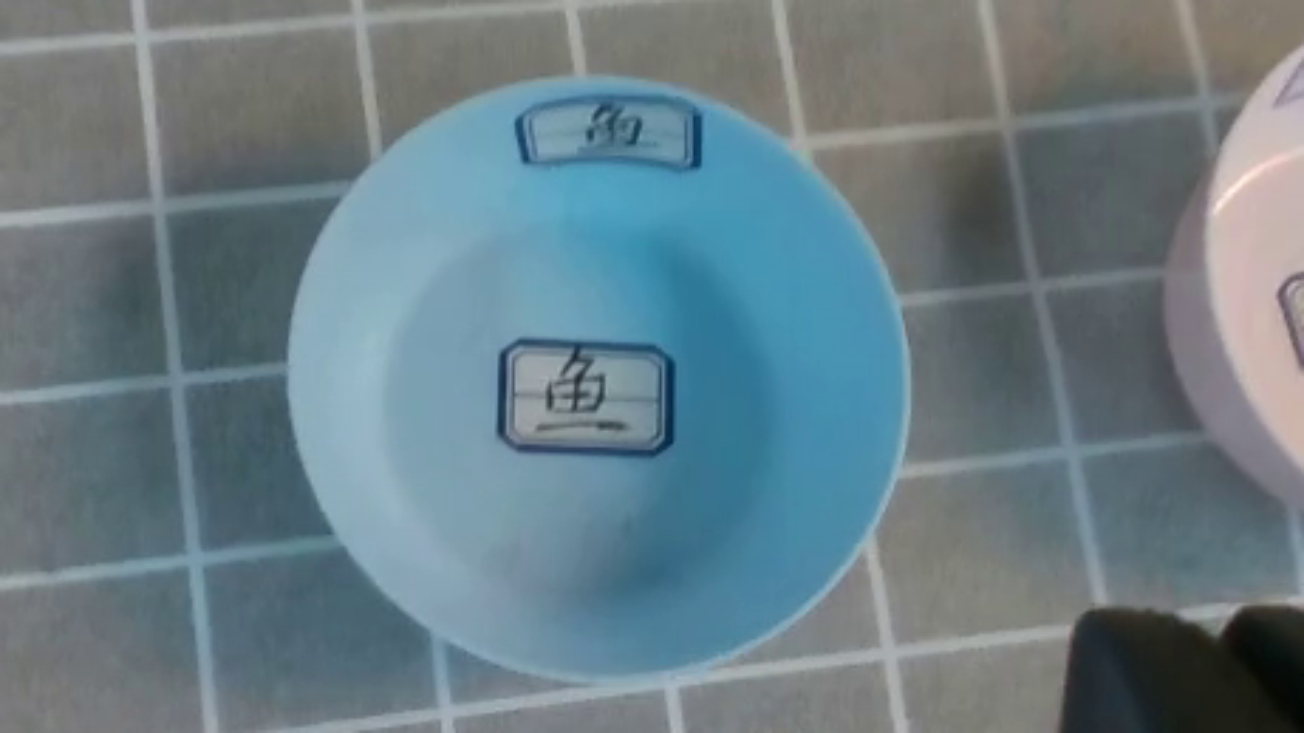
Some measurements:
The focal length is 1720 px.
- Does the blue bowl stretch wider than 0.088 meters? True or false?
= true
- Find the distance between the blue bowl and the camera. Give it in m.
= 0.399
